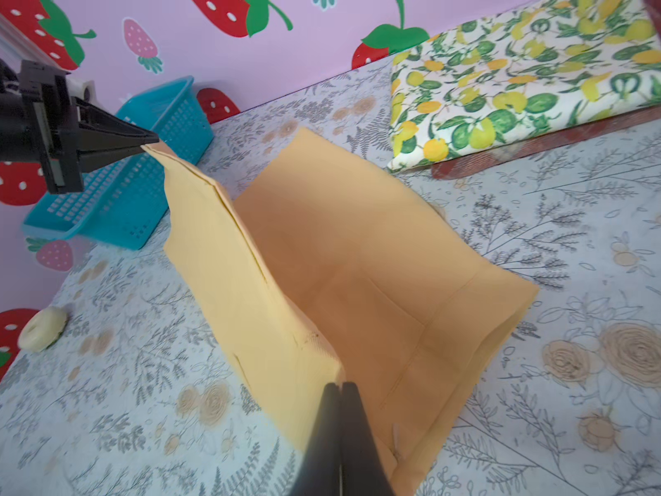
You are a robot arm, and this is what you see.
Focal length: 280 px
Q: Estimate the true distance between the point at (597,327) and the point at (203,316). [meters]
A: Roughly 0.398 m
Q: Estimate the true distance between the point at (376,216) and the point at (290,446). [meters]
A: Roughly 0.224 m
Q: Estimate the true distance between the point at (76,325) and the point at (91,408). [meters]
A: Roughly 0.181 m
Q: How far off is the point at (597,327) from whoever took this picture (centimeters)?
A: Roughly 19.0 cm
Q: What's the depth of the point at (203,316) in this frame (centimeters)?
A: Roughly 37.0 cm
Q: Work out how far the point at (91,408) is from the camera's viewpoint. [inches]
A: Roughly 15.0 in
